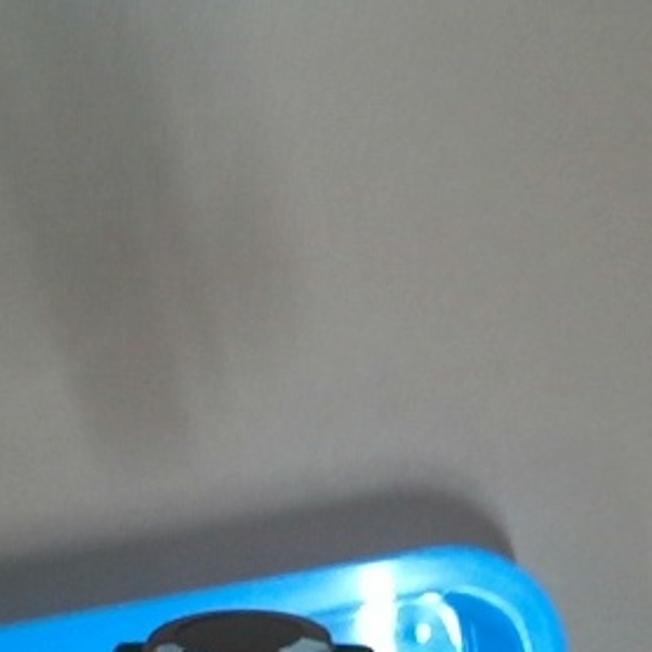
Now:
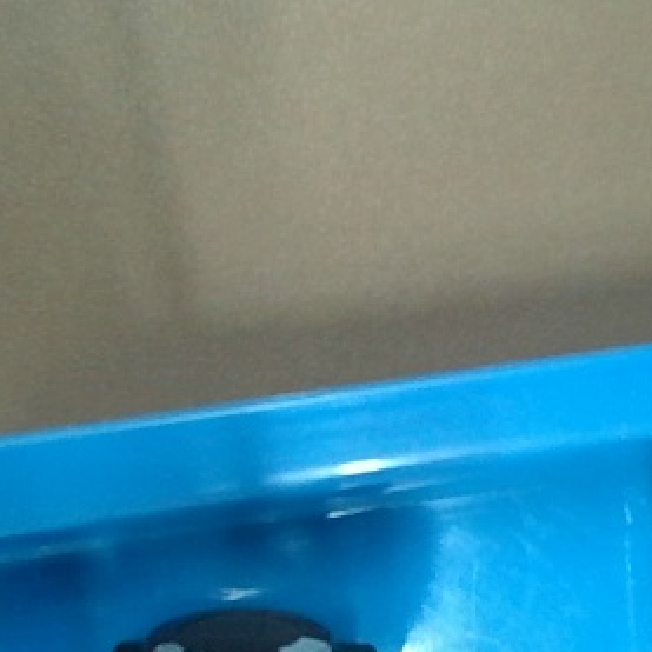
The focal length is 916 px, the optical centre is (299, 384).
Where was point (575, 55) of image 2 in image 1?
[128, 410]
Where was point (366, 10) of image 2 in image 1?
[1, 395]
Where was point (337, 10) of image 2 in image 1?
out of view
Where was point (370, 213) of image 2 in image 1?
[13, 506]
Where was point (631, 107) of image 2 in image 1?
[165, 436]
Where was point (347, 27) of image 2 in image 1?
out of view
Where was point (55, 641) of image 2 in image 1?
out of view
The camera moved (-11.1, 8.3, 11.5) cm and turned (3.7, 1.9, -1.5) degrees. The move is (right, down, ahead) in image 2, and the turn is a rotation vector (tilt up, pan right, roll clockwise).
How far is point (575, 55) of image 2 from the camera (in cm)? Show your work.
Match in image 1: (128, 410)
Lens distortion: small
Corrected for the turn = (128, 410) rotated by (-3.7, -1.9, 1.5) degrees = (94, 465)
Shift in x = 94 − 575 = -481 px
Pixels from centre = 94 − 299 = -205 px
Depth = (focal length × move right − pixels from centre × move ahead) ÷ shift = (916 × (-11.1) − (-205) × 11.5) ÷ (-481) = (-10167.6 − (-2357.5)) ÷ (-481) = -7810.1 ÷ (-481) = 16.2 cm
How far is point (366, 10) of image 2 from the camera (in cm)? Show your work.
Match in image 1: (1, 395)
Lens distortion: small
Corrected for the turn = (1, 395) rotated by (-3.7, -1.9, 1.5) degrees = (-35, 446)
Shift in y = 446 − 10 = 436 px
Pixels from centre = 446 − 384 = 62 px
Depth = (focal length × move down − pixels from centre × move ahead) ÷ shift = (916 × 8.3 − 62 × 11.5) ÷ 436 = (7602.8 − 713) ÷ 436 = 6889.8 ÷ 436 = 15.8 cm
